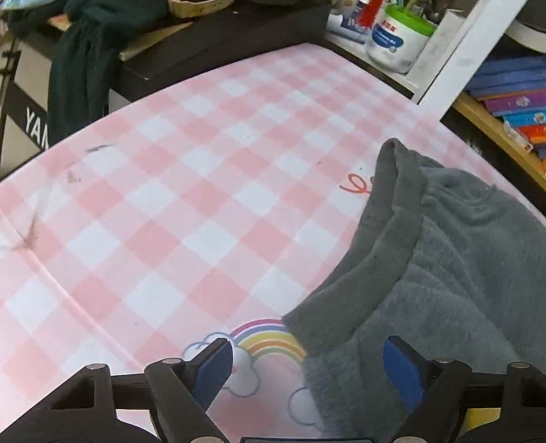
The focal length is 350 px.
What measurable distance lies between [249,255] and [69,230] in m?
0.118

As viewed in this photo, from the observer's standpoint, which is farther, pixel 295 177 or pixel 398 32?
pixel 398 32

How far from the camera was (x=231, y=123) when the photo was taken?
0.297 meters

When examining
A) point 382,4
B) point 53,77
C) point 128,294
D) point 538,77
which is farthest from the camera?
point 382,4

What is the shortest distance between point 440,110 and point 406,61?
114 millimetres

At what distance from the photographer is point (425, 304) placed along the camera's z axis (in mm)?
186

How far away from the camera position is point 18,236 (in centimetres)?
17.6

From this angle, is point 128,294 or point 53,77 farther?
point 53,77

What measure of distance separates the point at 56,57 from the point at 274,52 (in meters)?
0.273

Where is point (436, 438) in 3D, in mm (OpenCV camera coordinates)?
(32, 43, 54)

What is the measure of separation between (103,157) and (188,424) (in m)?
0.220

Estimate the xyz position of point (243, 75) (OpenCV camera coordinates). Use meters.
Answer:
(-0.035, -0.160, 0.358)

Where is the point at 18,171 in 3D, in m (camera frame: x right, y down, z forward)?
(-0.188, -0.042, 0.204)

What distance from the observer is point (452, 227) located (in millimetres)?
242

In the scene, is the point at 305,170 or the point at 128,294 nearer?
the point at 128,294

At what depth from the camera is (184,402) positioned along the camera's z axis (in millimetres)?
73

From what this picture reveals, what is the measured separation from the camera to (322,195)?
274 millimetres

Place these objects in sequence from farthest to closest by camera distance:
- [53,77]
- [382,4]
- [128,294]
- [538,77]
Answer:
[382,4] → [538,77] → [53,77] → [128,294]

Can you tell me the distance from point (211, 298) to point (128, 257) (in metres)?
0.056

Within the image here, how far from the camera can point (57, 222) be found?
19.1 centimetres

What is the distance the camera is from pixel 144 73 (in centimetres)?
30.1

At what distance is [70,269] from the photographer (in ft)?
0.578

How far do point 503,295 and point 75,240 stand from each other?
30.9 centimetres
